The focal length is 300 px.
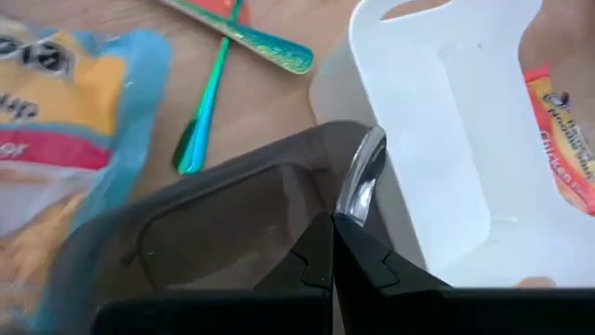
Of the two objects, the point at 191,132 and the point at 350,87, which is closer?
the point at 350,87

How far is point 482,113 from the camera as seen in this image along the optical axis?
0.234m

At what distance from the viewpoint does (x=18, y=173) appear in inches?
4.34

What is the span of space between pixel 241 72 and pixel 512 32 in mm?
178

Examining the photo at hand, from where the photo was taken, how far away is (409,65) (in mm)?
236

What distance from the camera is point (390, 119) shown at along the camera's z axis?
0.760ft

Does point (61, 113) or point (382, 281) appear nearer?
point (382, 281)

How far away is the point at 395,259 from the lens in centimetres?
6.9

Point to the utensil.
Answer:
[359, 184]

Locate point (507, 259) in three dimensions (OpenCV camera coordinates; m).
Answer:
(0.155, 0.066, 0.223)

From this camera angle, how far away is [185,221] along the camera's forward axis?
14.1 cm

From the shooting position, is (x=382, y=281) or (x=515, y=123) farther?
(x=515, y=123)

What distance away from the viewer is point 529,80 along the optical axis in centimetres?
26.7

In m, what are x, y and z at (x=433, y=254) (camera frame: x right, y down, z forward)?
(0.106, 0.066, 0.237)

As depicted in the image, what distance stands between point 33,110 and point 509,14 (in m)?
0.255

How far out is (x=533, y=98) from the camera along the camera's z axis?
0.258 m

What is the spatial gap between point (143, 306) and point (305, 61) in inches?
7.31

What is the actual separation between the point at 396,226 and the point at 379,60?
0.459ft
